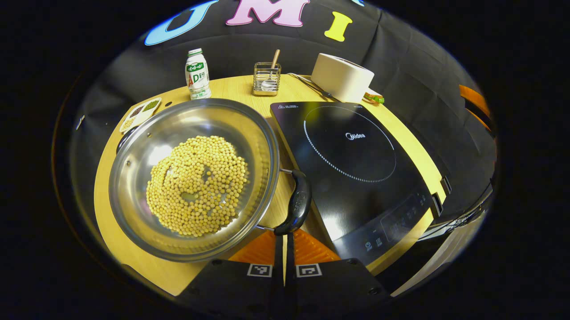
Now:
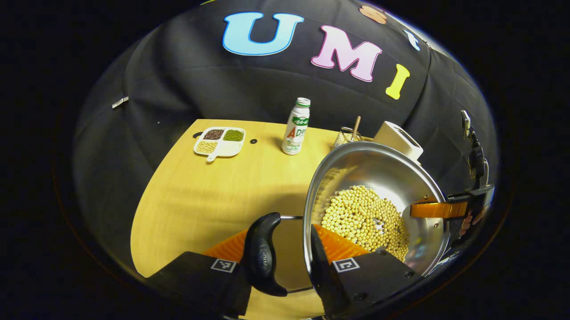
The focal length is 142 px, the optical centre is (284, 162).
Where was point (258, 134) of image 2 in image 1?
[176, 97]
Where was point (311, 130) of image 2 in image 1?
[234, 81]
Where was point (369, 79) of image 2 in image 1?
[299, 24]
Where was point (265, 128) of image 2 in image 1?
[185, 90]
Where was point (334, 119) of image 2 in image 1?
hidden
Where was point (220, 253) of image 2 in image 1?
on the gripper
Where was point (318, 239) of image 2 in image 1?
on the gripper
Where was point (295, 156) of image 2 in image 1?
hidden
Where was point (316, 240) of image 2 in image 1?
on the gripper
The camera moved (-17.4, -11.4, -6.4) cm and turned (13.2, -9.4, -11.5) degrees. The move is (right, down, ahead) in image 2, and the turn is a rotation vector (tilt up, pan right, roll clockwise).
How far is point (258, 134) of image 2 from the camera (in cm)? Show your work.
Same point in image 1: (176, 97)
Lens distortion: too large to triangulate
Estimated depth ≈ 51.9 cm
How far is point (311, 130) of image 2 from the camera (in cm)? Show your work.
Same point in image 1: (234, 81)
Lens distortion: too large to triangulate
Estimated depth ≈ 61.5 cm
